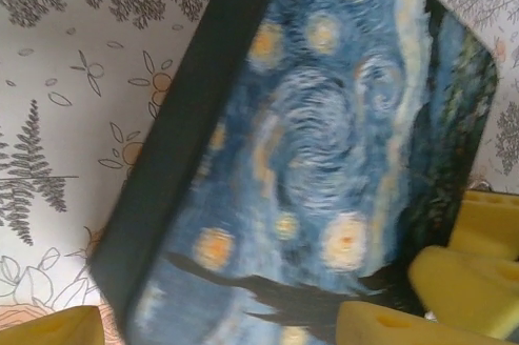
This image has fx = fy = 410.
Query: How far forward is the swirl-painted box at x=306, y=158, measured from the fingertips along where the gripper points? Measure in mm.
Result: Around 63 millimetres to go.
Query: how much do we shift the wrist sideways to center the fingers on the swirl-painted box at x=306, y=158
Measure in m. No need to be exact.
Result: Roughly 0.03 metres to the right.
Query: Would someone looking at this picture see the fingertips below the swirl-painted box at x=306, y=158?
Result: Yes.
